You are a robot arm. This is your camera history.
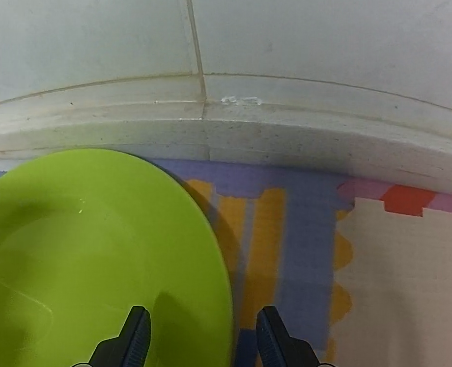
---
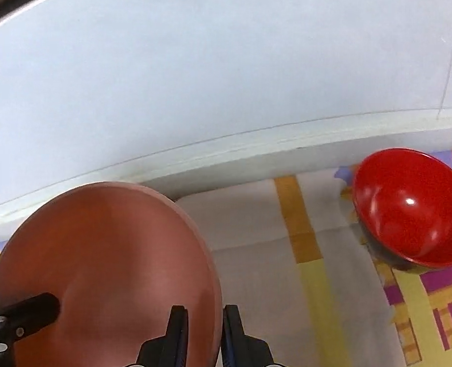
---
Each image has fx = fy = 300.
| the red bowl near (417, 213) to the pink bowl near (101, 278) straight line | 27.2 cm. |
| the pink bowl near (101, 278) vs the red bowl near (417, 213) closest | The pink bowl. |
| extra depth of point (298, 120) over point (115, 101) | 4.6 cm. |
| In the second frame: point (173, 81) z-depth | 24.7 cm. |
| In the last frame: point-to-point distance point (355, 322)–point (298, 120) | 19.6 cm. |
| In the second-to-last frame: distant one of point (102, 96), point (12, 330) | Point (102, 96). |
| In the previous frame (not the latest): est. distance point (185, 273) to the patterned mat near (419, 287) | 12.0 cm. |
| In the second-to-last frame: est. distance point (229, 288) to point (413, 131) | 13.0 cm. |
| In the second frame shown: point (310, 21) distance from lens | 22.3 cm. |
